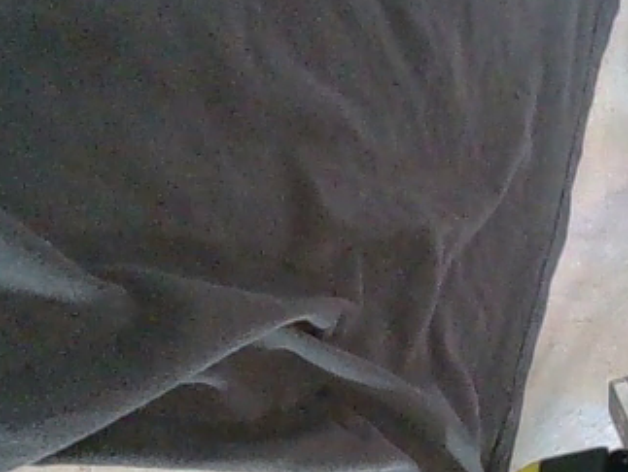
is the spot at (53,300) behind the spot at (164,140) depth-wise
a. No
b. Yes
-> a
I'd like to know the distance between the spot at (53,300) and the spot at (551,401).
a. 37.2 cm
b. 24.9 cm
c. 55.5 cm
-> a
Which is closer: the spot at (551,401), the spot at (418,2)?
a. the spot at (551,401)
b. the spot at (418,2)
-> b
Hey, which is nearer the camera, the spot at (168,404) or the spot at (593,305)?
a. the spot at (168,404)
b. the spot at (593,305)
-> a
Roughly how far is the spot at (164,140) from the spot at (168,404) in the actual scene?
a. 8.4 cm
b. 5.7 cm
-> a
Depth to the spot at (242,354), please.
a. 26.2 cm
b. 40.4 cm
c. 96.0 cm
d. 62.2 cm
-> a
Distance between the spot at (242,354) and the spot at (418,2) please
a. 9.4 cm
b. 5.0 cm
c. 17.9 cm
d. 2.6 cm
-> c
